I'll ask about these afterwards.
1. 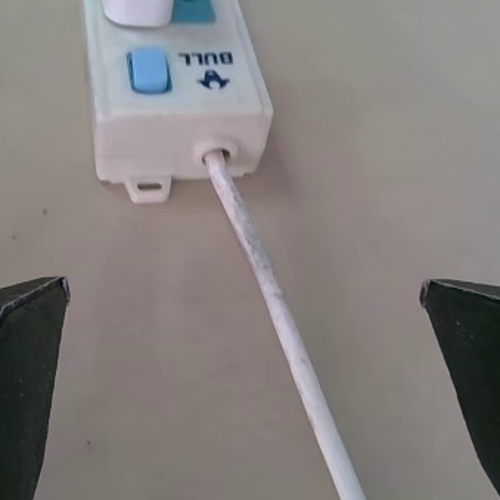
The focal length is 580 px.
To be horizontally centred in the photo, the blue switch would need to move right.
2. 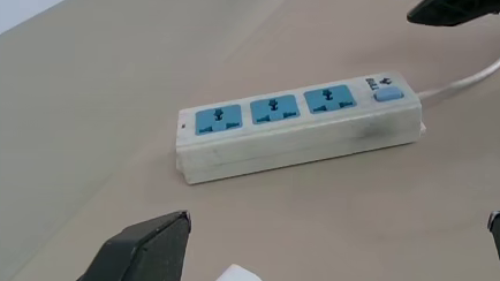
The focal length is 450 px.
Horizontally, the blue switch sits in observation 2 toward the right.
